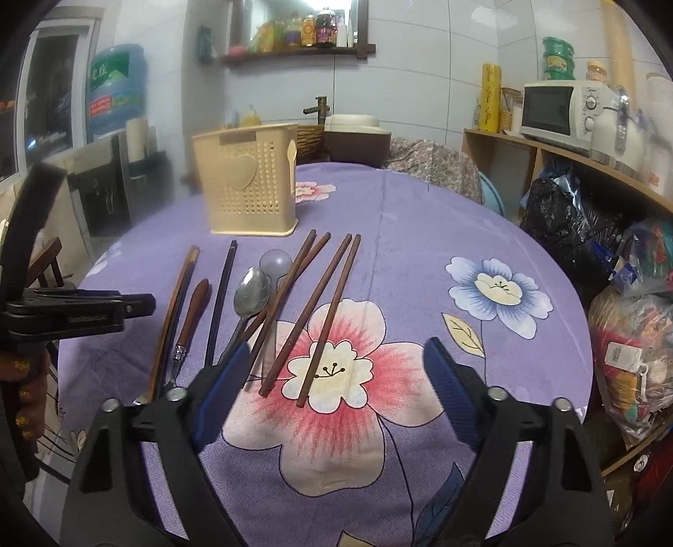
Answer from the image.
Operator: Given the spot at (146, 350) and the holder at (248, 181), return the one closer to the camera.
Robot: The spot at (146, 350).
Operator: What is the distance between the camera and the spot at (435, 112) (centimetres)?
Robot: Roughly 106.9 centimetres.
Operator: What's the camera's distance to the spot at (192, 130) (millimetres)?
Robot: Roughly 869 millimetres.
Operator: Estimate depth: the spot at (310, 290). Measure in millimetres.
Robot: Roughly 254 millimetres.
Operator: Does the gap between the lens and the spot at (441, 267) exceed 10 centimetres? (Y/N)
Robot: Y.
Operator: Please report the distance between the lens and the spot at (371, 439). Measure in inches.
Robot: Roughly 5.2 inches.
